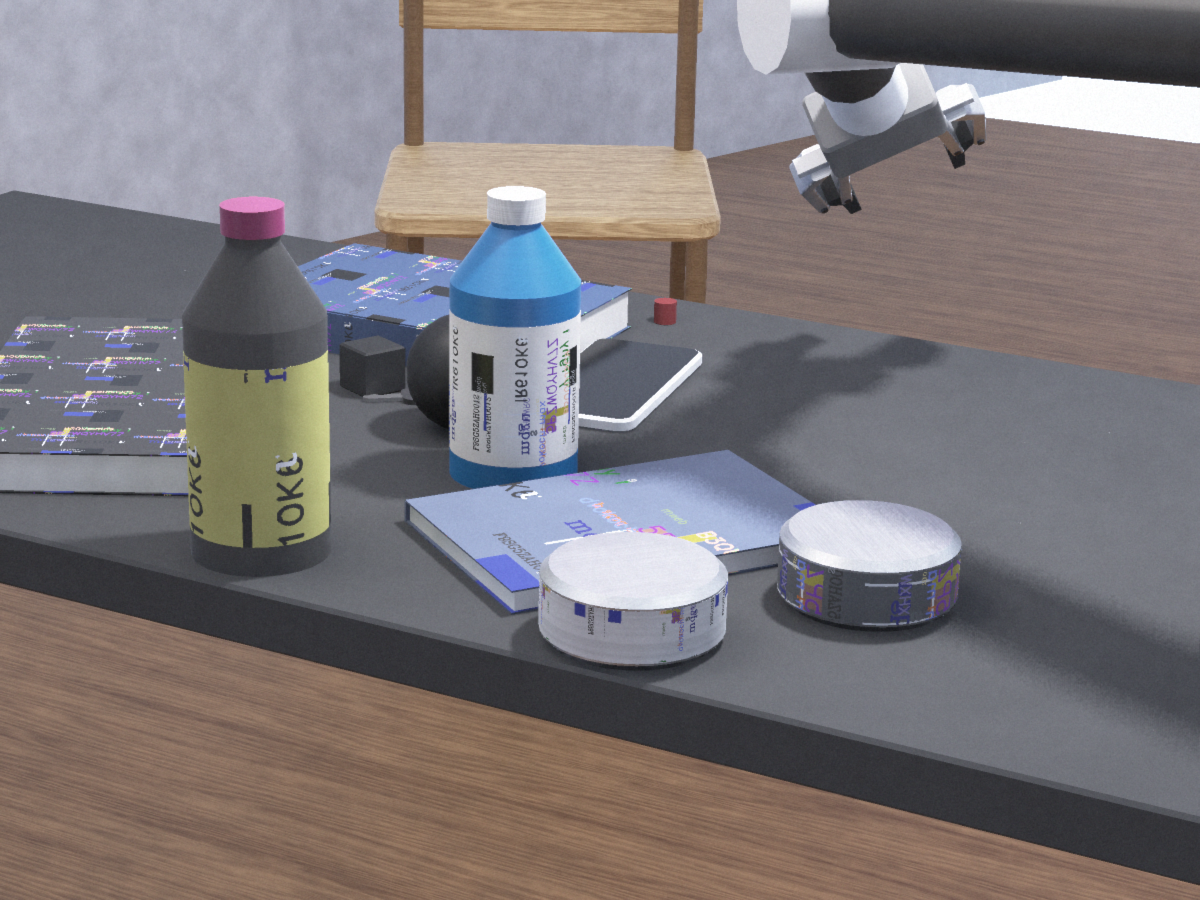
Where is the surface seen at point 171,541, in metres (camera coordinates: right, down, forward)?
(-0.211, 0.045, 1.202)

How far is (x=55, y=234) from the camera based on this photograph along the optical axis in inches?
68.59

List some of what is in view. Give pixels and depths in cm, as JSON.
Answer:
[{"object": "can", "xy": [868, 565], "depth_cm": 110.5}]

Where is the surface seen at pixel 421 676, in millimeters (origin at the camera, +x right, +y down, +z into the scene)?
(-82, 104, 1115)

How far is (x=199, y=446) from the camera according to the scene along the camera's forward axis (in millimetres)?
1151

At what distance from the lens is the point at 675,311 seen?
1.566 m

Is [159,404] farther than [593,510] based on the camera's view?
Yes

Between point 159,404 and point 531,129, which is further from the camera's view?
point 531,129

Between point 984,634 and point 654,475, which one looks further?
point 654,475

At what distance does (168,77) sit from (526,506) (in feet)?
10.636

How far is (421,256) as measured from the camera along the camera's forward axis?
160.9cm

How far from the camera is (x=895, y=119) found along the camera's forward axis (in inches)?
53.28

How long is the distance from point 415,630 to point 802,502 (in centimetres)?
23.3

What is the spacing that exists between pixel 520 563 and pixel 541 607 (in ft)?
0.212

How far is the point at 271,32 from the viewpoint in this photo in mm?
4449

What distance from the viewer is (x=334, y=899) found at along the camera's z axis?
2377mm

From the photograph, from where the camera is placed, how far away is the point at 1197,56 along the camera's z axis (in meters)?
1.054

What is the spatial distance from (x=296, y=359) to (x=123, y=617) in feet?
6.343
